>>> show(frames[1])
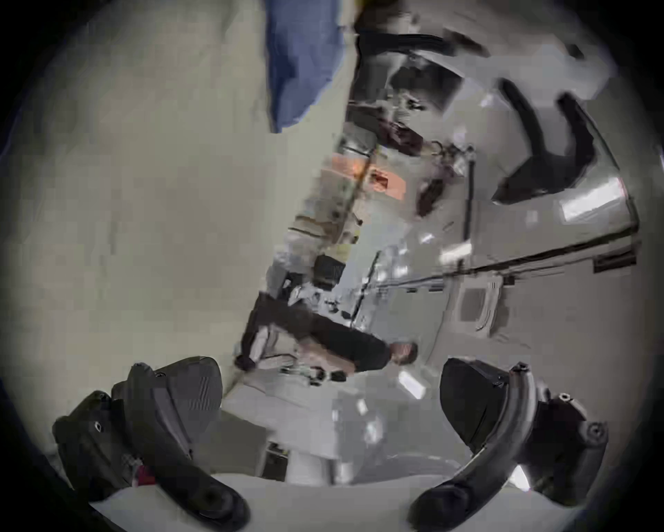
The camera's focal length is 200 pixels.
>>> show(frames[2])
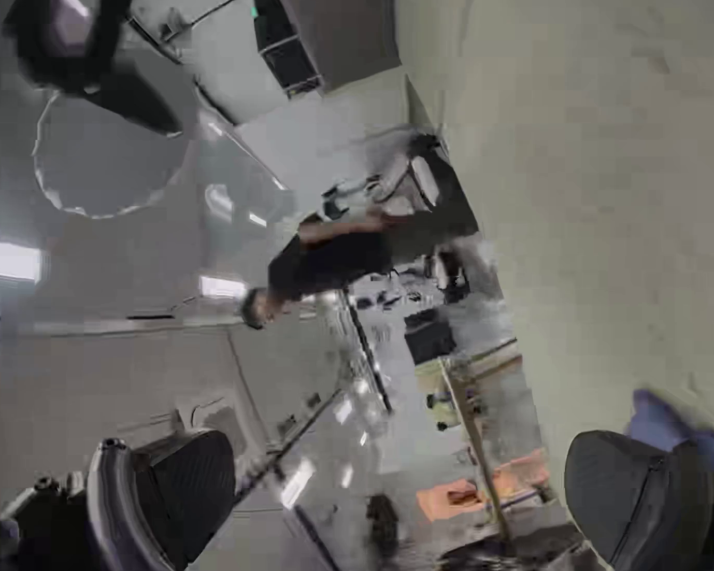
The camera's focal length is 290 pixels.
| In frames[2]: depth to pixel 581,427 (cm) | 58 |
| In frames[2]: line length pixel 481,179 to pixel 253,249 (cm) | 631 |
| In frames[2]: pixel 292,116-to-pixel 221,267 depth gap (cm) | 398 |
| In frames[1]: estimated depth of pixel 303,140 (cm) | 57 |
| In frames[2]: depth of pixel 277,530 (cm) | 424 |
